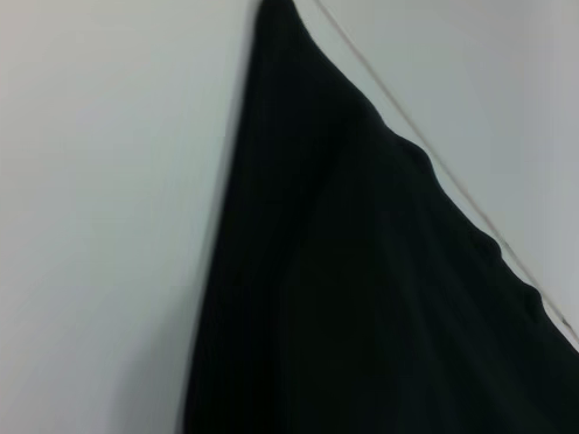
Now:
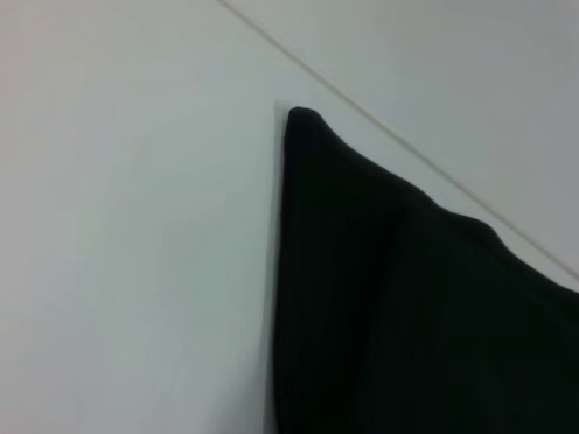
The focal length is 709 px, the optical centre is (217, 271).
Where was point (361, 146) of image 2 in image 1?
[326, 50]
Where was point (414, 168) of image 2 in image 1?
[371, 88]
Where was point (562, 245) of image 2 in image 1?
[486, 199]
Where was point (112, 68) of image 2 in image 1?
out of view
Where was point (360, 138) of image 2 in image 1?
[326, 42]
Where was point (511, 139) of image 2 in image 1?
[458, 90]
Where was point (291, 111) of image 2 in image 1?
out of view
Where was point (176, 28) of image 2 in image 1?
out of view
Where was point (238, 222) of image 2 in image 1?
[202, 84]
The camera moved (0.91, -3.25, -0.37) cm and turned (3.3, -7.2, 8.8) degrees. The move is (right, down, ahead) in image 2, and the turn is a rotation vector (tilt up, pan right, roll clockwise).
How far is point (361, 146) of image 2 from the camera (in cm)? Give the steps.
In image 1: (326, 50)
Lens distortion: small
With the camera's turn undone = (326, 50) rotated by (-3.3, 7.2, -8.8) degrees = (384, 68)
Parallax in y = 68 - 146 = -78 px
Pixels from centre = 68 - 271 = -203 px
Depth = (focal length · move down - pixels from centre · move ahead) / parallax = (709 · (-3.25) - (-203) · (-0.37)) / (-78) = (-2304.25 - 75.11) / (-78) = -2379.36 / (-78) = 30.5 cm
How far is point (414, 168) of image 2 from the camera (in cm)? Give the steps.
In image 1: (371, 88)
Lens distortion: small
With the camera's turn undone = (371, 88) rotated by (-3.3, 7.2, -8.8) degrees = (436, 97)
Parallax in y = 97 - 168 = -71 px
Pixels from centre = 97 - 271 = -174 px
Depth = (focal length · move down - pixels from centre · move ahead) / parallax = (709 · (-3.25) - (-174) · (-0.37)) / (-71) = (-2304.25 - 64.38) / (-71) = -2368.63 / (-71) = 33.4 cm
